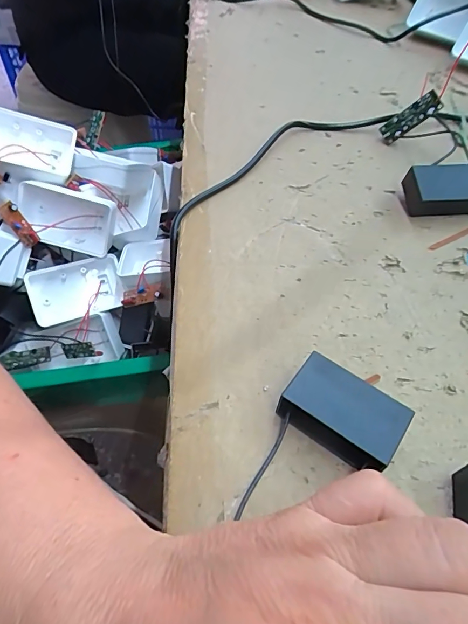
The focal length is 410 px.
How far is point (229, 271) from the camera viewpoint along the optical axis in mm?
237

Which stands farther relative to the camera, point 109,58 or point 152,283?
point 109,58

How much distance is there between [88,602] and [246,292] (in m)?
0.155

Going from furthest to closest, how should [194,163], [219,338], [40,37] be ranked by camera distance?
1. [40,37]
2. [194,163]
3. [219,338]

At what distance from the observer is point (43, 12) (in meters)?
0.878

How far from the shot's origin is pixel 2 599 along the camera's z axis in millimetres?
109

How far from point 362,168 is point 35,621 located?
31.2cm

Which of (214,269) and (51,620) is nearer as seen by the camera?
(51,620)

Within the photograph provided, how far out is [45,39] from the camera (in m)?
0.912

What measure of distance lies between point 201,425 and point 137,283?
0.829ft

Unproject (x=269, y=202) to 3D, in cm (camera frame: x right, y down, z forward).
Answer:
(2.4, -7.4, 27.6)

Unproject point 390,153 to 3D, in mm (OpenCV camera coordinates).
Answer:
(123, -125, 321)

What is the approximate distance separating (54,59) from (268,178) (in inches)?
35.56

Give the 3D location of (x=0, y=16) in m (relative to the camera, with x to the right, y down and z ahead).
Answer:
(-0.713, -0.900, 1.244)

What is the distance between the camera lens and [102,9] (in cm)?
78.5

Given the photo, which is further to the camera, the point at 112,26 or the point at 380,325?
the point at 112,26

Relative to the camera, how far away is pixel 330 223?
0.867 ft

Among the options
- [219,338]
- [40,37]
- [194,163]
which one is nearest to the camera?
[219,338]

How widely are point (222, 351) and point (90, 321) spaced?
0.872ft

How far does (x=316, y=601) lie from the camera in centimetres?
8.4

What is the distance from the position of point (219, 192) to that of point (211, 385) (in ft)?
0.481

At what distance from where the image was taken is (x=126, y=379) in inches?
15.72

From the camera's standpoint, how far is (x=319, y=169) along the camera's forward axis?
0.304m
